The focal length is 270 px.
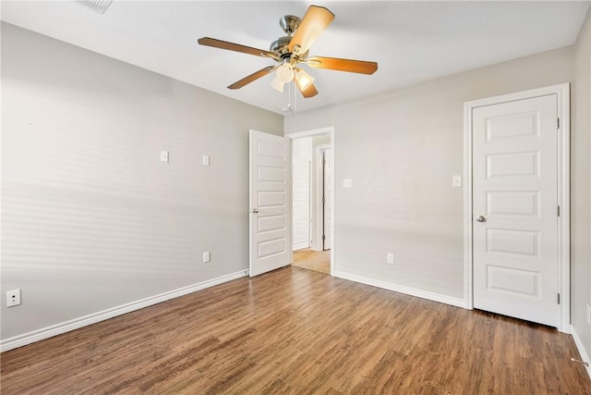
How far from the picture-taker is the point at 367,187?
3420 mm

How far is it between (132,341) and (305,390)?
1445 mm

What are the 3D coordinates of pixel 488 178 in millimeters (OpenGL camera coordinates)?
(1843, 176, -2561)

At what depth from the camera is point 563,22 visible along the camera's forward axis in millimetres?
1921

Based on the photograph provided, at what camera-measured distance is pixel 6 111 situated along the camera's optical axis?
6.50ft

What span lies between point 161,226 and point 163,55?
166cm

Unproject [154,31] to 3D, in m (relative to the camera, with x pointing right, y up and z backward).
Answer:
(-1.09, 1.28, -2.08)

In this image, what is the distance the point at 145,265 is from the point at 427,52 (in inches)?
131

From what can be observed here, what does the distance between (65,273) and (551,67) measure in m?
4.47

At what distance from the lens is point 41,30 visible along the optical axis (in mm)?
2078

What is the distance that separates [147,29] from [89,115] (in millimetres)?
936

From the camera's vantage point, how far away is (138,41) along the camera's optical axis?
2.21m

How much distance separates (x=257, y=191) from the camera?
12.2 feet

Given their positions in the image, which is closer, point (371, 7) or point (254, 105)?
point (371, 7)

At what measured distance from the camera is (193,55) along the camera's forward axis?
7.91 ft

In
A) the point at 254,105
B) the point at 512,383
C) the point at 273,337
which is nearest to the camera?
the point at 512,383

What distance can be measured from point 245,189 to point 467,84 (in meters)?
2.82

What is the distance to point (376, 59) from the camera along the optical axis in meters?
2.46

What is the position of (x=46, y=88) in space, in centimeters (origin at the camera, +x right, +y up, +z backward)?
(-199, 87, -215)

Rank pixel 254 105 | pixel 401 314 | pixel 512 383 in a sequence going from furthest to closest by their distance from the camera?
1. pixel 254 105
2. pixel 401 314
3. pixel 512 383

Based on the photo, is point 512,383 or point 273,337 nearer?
point 512,383

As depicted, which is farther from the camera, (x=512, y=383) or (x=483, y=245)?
(x=483, y=245)

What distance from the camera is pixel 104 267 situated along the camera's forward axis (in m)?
2.46
